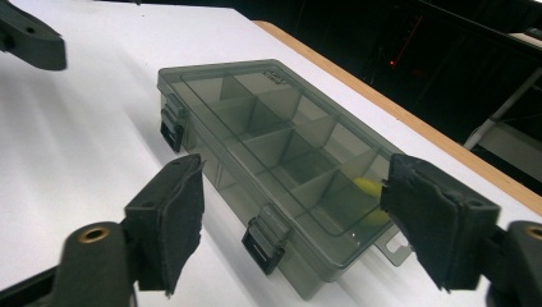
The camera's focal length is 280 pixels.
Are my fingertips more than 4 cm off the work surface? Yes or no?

Yes

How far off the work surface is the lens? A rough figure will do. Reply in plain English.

It's 16 cm up.

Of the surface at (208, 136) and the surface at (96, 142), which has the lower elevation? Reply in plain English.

It's the surface at (96, 142).

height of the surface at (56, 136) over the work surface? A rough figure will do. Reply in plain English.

It's 0 cm up.

